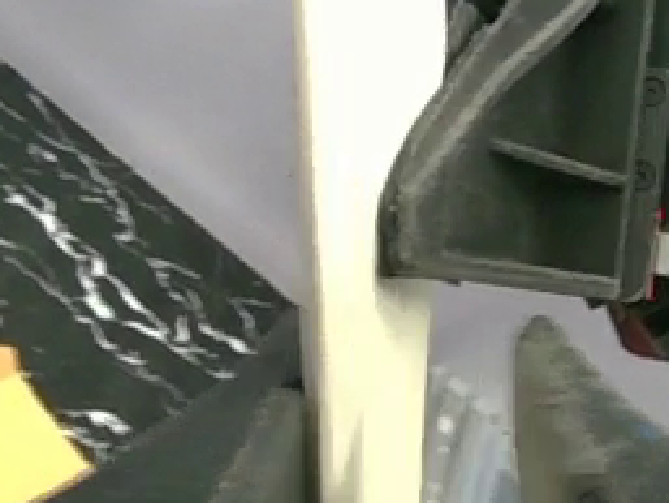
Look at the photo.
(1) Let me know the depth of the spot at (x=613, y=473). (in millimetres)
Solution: 94 mm.
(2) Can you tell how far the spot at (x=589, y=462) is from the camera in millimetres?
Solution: 100 mm.
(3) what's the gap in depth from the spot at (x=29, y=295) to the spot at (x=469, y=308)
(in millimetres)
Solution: 177 mm.
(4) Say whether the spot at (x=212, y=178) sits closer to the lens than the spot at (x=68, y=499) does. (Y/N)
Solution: N.
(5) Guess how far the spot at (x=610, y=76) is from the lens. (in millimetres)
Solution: 228 mm.
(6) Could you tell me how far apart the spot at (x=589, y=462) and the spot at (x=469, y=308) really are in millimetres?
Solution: 837 mm.
